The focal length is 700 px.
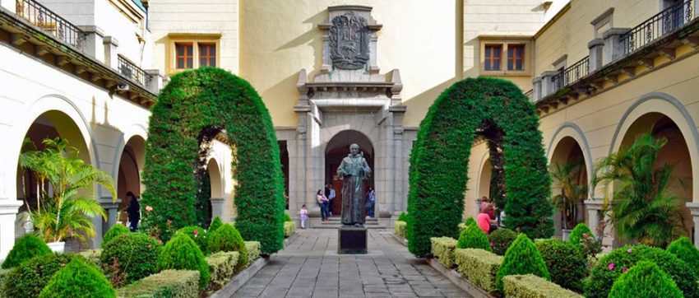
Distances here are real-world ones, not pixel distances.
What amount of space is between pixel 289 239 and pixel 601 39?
1183 cm

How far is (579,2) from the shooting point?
2336 centimetres

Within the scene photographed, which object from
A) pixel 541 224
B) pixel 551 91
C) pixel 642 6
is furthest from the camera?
pixel 551 91

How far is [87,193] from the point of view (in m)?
16.9

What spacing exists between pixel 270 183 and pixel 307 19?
55.2 feet

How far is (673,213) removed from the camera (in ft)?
45.6

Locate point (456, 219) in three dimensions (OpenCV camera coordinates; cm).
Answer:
(247, 162, 1609)

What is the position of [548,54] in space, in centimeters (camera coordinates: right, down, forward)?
(800, -378, 2808)

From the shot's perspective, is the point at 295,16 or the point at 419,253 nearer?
the point at 419,253

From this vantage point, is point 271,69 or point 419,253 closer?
point 419,253

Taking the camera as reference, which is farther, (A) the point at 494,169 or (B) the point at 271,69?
(B) the point at 271,69

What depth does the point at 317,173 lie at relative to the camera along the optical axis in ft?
101

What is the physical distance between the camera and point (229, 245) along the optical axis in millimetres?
13391

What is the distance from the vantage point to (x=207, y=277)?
10.4 m

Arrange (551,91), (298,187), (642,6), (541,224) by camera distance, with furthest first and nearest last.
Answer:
(298,187) > (551,91) > (642,6) > (541,224)

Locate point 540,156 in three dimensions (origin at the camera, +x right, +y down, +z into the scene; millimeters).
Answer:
(4047, 165, 14820)

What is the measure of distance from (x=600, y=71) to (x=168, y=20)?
2051 centimetres

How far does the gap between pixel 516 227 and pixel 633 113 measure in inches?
156

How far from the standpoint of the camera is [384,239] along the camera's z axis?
2458 centimetres

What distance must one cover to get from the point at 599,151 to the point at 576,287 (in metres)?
7.98

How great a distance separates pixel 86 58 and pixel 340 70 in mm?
16444

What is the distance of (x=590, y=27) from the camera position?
72.8 ft

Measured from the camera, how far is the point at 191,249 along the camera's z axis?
10.3m
